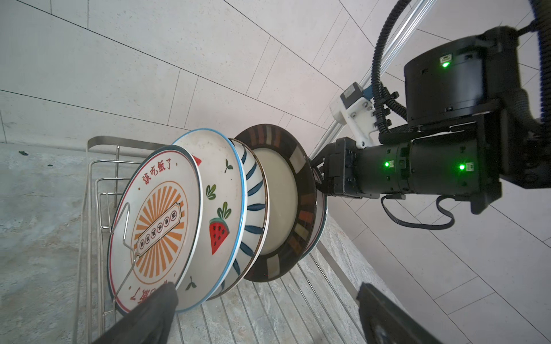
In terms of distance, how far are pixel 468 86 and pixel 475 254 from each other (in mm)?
544

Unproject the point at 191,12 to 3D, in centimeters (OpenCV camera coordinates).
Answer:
(-13.2, -28.2, 33.9)

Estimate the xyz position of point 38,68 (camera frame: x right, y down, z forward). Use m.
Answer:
(-0.349, -0.166, 0.294)

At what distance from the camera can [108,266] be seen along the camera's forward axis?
24.6cm

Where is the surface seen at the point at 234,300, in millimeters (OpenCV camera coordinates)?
(-50, 176, 309)

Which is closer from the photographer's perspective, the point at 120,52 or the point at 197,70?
the point at 120,52

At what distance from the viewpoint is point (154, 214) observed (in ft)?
0.792

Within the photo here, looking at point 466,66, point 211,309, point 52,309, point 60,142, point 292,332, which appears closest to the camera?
point 466,66

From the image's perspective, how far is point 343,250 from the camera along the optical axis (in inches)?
22.38

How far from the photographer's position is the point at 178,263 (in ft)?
0.622

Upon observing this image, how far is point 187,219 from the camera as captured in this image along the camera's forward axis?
0.206 metres

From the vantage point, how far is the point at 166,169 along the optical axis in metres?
0.251

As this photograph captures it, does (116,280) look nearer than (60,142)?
Yes

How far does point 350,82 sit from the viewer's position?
2.112 ft

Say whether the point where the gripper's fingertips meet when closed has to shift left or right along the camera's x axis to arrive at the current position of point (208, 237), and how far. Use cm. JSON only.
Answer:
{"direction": "left", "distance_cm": 6.5}

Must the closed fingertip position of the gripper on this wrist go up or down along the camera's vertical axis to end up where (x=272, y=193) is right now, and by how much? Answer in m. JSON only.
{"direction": "up", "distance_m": 0.036}

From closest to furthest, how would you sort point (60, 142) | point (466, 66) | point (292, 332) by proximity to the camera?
point (466, 66), point (292, 332), point (60, 142)

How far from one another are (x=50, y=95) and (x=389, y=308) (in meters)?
0.508

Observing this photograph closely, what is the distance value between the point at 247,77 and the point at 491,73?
0.417 metres

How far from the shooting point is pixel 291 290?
0.376 meters

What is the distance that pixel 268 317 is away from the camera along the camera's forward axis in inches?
12.44

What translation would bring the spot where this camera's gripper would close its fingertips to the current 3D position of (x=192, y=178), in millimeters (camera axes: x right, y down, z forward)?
(-79, -56, 116)

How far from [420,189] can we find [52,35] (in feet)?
1.717

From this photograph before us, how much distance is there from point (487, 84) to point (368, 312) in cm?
19.9

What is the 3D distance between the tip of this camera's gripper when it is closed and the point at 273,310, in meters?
0.279

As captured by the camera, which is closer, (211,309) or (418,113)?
(418,113)

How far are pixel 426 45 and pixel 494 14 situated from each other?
0.126 metres
